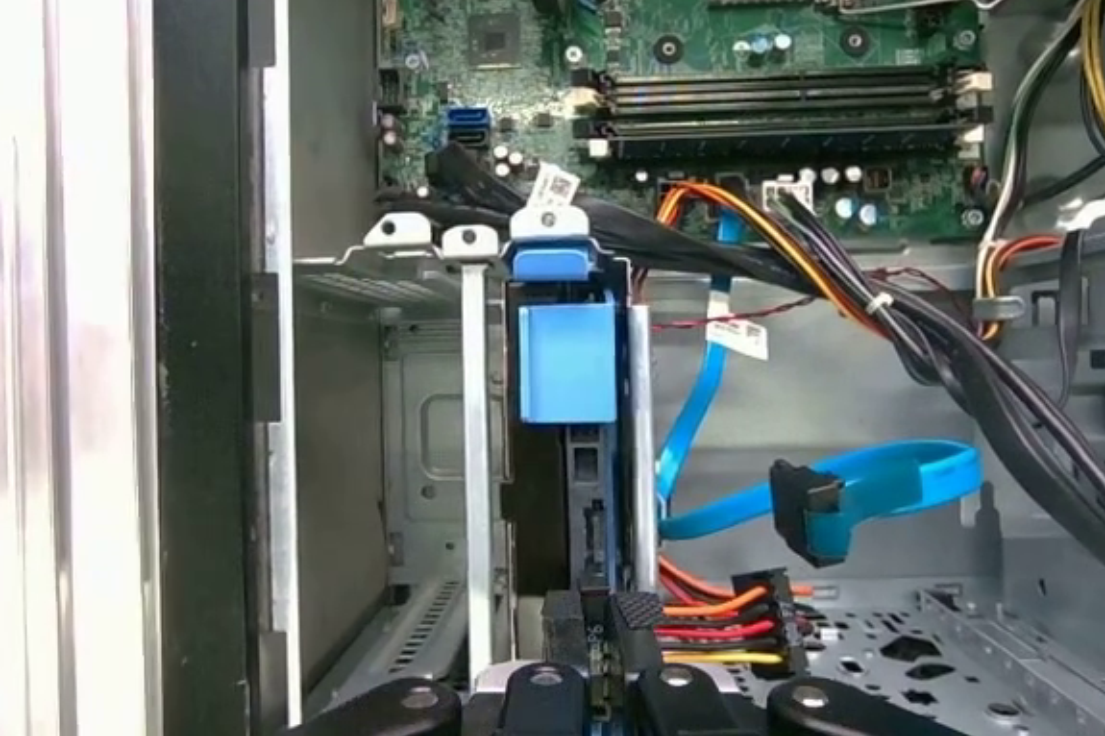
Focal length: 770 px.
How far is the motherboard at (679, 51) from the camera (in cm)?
31.2
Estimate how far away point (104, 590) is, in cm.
33.9
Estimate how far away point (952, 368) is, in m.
0.238
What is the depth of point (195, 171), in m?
0.158
